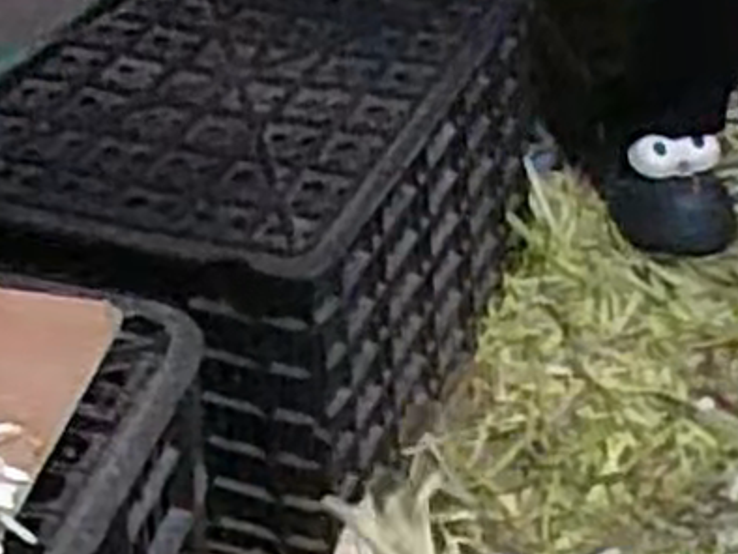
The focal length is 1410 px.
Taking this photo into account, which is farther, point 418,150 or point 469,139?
point 469,139

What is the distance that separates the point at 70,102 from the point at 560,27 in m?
0.641

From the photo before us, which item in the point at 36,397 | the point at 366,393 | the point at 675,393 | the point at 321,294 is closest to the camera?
the point at 36,397

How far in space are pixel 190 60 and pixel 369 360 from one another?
0.293m

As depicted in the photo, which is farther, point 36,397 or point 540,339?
point 540,339

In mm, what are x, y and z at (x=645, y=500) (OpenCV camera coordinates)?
(206, 167, 1046)

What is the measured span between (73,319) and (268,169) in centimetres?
24.6

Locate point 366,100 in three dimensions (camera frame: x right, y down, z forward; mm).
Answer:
(-2, -134, 1066)

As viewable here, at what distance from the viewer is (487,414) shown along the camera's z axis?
1.168m

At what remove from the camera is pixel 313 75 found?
1104 millimetres

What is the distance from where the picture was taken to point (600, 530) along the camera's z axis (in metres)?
1.031

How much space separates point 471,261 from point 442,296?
6.2cm

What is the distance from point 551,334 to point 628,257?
134mm

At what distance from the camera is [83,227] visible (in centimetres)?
93.3

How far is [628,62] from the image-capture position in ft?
5.092

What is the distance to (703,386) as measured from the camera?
1.143 meters

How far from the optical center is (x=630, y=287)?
128.5 centimetres

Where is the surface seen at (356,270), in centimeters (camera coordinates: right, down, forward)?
(-0.8, -0.4, 95.1)

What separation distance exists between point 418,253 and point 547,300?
0.249 meters

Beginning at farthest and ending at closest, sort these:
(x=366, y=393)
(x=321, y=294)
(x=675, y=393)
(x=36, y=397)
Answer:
(x=675, y=393) → (x=366, y=393) → (x=321, y=294) → (x=36, y=397)

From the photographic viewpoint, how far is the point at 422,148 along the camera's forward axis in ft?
3.429

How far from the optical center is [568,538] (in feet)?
3.379

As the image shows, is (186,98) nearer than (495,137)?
Yes
